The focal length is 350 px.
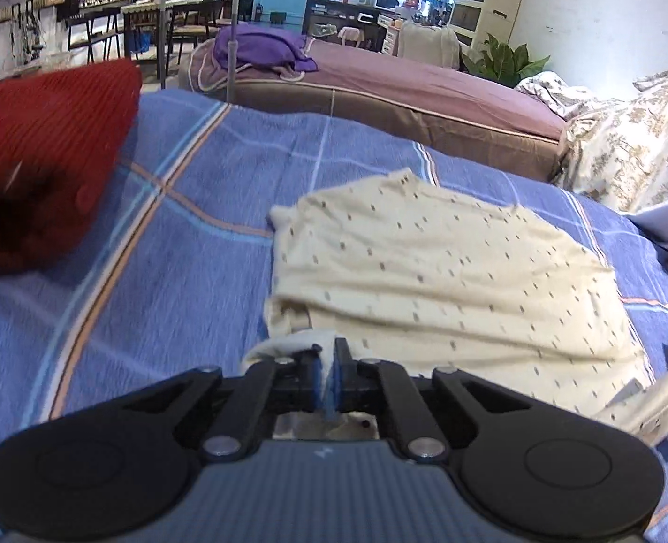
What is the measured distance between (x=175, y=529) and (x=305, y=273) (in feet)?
0.81

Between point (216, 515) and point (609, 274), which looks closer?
point (216, 515)

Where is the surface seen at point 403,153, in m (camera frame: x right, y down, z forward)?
(0.102, -0.170, 0.479)

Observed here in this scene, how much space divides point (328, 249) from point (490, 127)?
830 millimetres

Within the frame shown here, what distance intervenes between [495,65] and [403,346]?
90.61 inches

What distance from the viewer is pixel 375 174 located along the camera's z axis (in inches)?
16.80

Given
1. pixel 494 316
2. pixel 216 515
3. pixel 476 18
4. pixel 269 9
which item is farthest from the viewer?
pixel 269 9

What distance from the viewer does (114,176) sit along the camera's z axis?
255 mm

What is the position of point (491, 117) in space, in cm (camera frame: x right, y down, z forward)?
(47.6, -45.7, 89.5)

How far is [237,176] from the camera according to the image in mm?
368

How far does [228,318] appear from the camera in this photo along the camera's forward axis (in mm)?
254

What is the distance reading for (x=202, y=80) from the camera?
76.4 cm

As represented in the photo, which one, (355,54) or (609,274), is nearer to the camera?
(609,274)

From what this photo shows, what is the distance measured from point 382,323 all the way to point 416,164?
0.28m

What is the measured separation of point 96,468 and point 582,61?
2231 mm

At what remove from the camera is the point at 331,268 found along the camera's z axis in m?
0.30

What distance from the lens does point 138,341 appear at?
0.692 feet

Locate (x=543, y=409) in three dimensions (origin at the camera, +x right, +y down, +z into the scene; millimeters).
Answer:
(49, 32, 66)

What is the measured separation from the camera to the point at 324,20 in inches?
143.88

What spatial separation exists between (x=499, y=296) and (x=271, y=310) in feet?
0.69

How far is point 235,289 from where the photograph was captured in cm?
27.5

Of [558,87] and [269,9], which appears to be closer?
[558,87]

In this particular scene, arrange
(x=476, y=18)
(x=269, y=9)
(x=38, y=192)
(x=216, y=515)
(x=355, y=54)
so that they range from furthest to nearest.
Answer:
(x=269, y=9)
(x=476, y=18)
(x=355, y=54)
(x=38, y=192)
(x=216, y=515)
